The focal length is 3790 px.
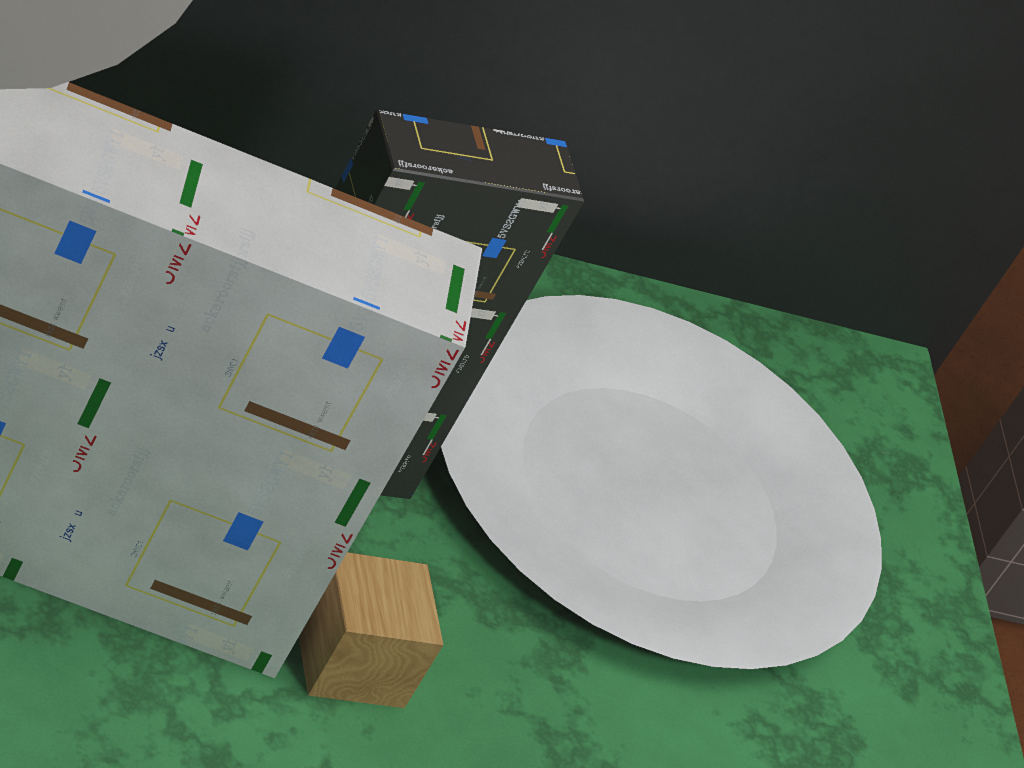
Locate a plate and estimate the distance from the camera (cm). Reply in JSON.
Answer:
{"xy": [666, 486], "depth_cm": 165.2}

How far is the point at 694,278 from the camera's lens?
1.757 m

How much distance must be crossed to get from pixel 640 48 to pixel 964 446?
1.246 metres

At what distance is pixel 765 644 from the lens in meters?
1.593

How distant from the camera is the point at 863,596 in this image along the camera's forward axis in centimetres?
163.7

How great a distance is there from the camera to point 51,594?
1.465 metres

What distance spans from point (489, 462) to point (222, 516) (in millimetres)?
203

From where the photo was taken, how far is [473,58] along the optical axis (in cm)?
164.8

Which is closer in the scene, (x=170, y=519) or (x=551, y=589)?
(x=170, y=519)

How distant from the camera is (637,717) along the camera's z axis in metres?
1.552

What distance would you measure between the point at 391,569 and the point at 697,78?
0.990 ft

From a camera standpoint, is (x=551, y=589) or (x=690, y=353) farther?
(x=690, y=353)

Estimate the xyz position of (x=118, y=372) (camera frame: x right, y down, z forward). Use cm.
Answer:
(-14.4, -0.4, 138.6)

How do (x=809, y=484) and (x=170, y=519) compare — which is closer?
(x=170, y=519)

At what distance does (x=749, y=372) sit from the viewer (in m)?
1.713

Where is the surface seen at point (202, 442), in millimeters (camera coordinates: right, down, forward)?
(-115, 22, 1404)

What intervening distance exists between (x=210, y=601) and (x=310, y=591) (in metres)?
0.040

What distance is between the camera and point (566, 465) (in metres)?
1.634
